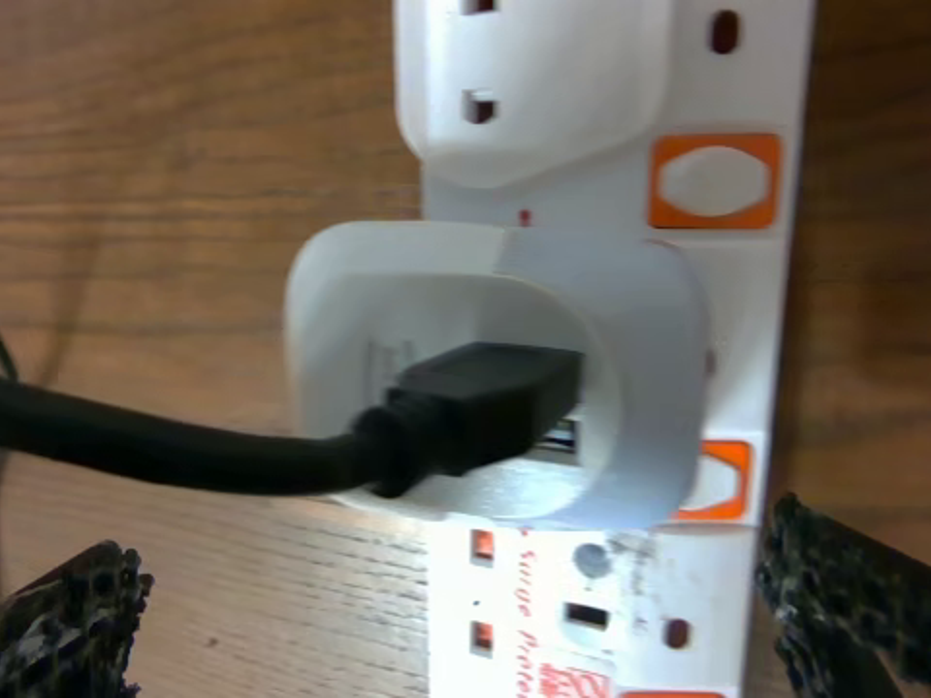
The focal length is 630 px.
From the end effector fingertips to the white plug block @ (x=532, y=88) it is 8.2 cm.
